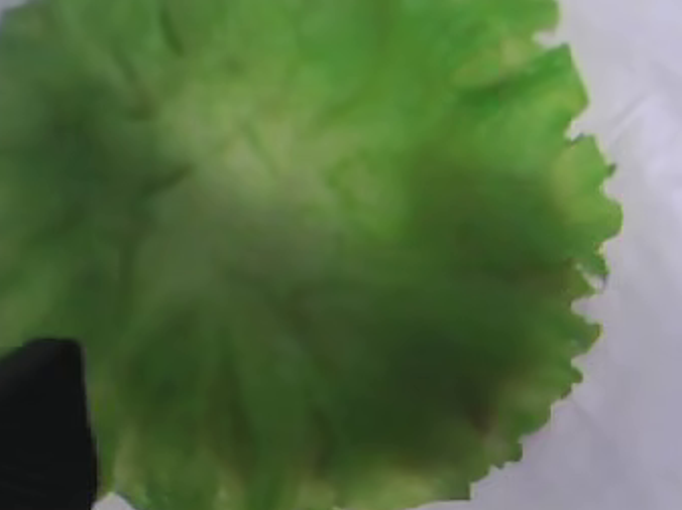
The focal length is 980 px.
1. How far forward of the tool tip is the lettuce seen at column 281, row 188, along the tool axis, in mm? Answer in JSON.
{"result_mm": 59}
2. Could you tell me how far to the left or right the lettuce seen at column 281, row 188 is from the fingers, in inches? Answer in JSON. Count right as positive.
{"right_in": -1.1}
